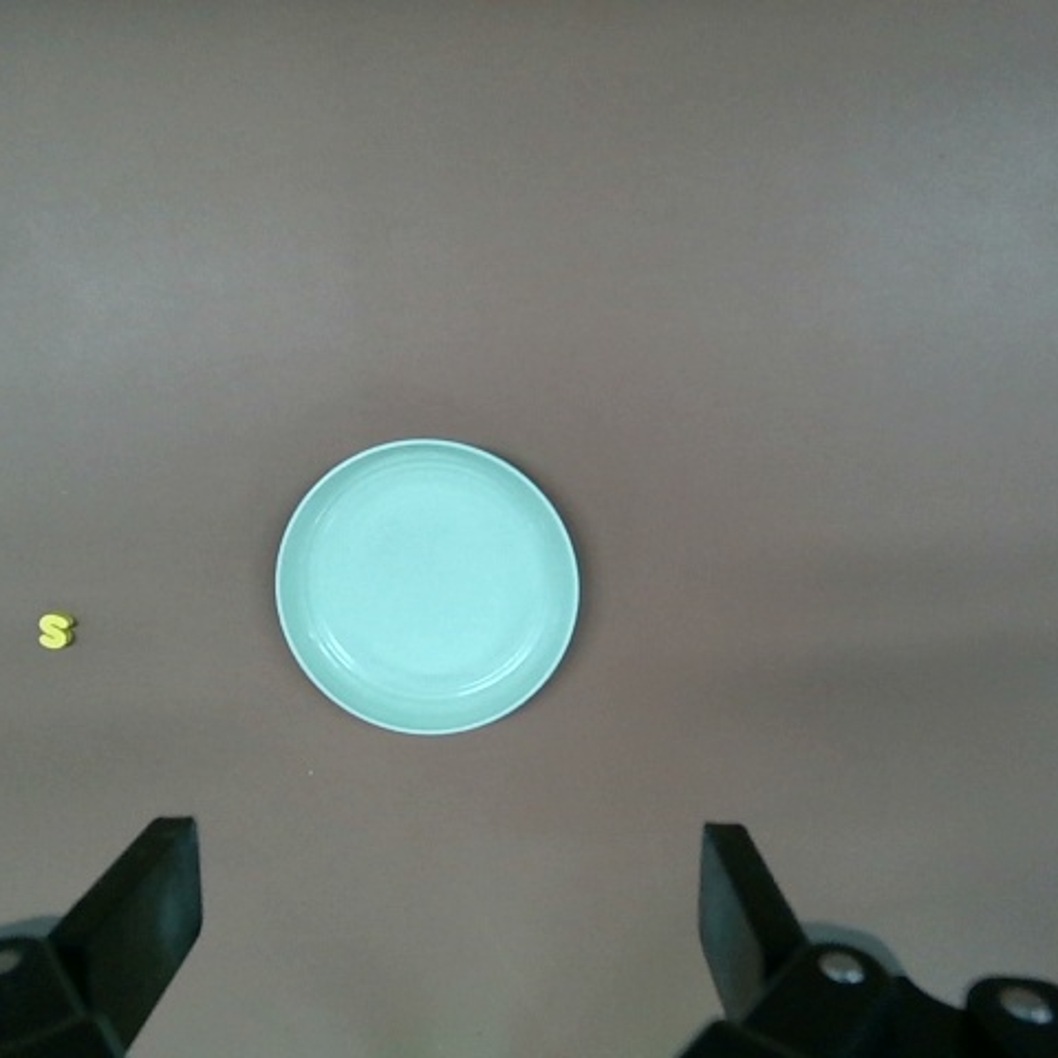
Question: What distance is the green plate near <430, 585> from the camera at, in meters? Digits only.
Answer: 0.578

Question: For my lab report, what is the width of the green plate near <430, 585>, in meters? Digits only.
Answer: 0.200

